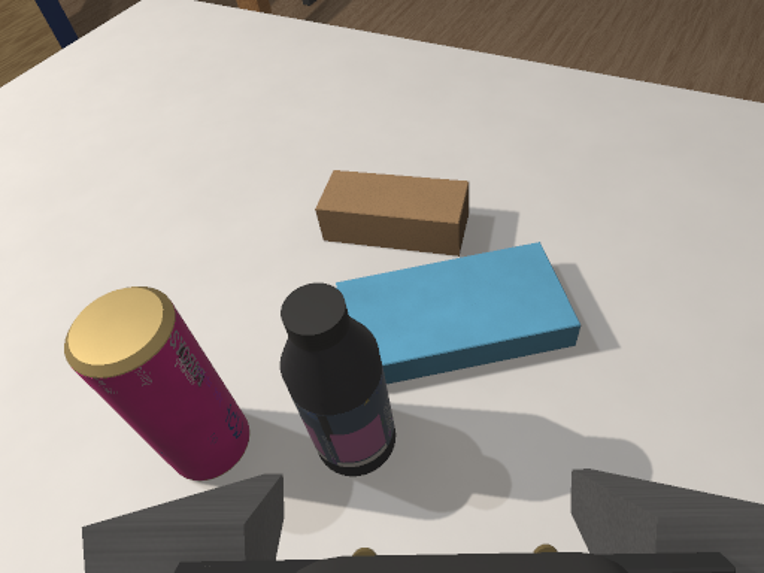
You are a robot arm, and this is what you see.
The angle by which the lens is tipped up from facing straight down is 40°.
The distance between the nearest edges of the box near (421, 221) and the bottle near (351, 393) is 13.8 cm.
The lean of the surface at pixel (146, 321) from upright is 90°.
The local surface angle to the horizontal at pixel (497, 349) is 89°.
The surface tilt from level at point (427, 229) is 90°.
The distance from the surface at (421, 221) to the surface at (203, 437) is 21.8 cm.
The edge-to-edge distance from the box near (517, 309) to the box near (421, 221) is 2.3 cm.
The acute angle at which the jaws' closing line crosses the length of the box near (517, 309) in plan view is 9°.
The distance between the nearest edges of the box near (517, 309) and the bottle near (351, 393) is 0.7 cm.
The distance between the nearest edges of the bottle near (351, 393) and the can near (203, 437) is 4.3 cm.
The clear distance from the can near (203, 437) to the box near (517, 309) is 7.3 cm.
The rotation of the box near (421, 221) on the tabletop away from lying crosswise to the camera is 15°.
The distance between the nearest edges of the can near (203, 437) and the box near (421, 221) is 16.1 cm.
